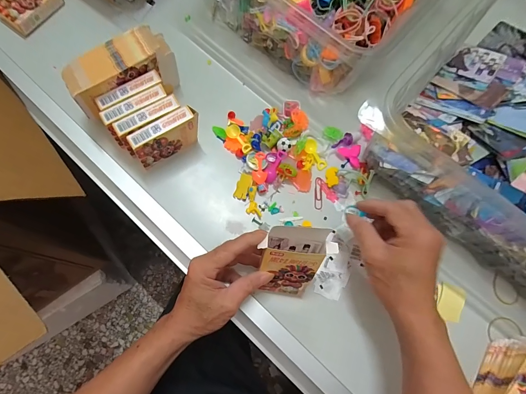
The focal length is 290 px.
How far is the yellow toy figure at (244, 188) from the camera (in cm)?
41.5
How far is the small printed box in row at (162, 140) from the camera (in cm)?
39.7
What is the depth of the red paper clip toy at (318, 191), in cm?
42.1
